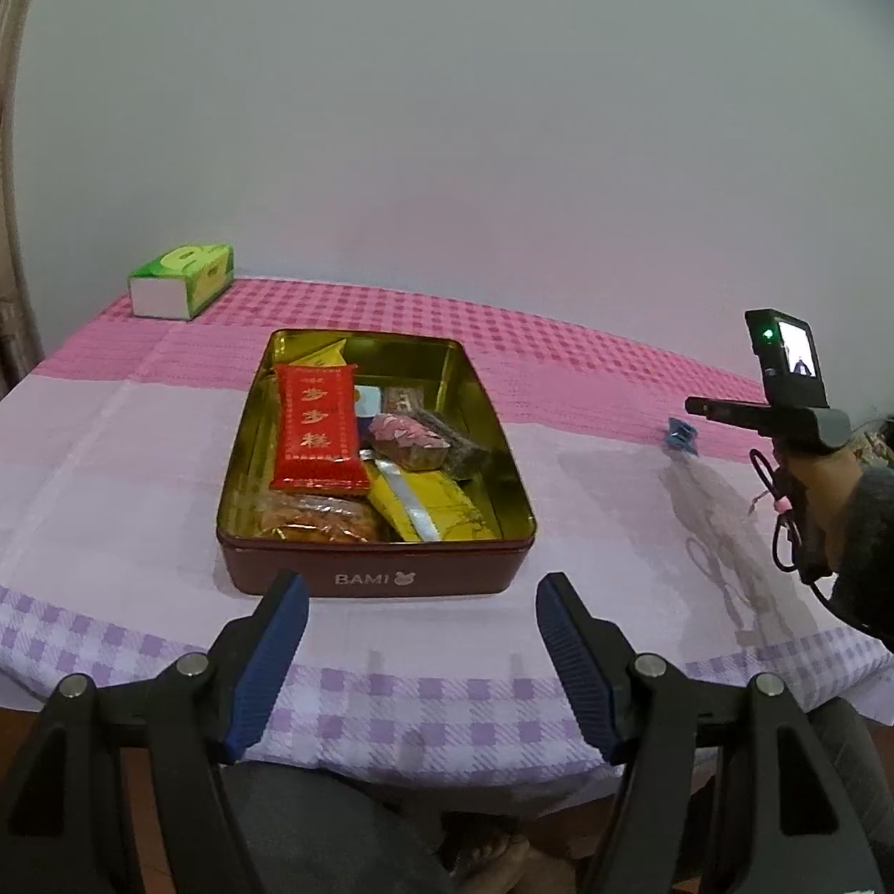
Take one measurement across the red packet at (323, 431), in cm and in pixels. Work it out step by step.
Physical size ≈ 5.2 cm
Edge pixels: (278, 430), (358, 432)
Size in pixels = √((358 - 278)² + (432 - 430)²) = 80 px
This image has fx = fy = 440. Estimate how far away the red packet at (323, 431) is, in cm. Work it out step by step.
Depth = focal length × physical size / size in pixels = 440 × 5.2 / 80 = 28.6 cm
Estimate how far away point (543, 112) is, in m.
0.43
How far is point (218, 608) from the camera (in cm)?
22.0
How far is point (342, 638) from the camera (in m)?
0.22
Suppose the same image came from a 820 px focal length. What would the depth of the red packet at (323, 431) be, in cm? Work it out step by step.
Depth = focal length × physical size / size in pixels = 820 × 5.2 / 80 = 53.3 cm
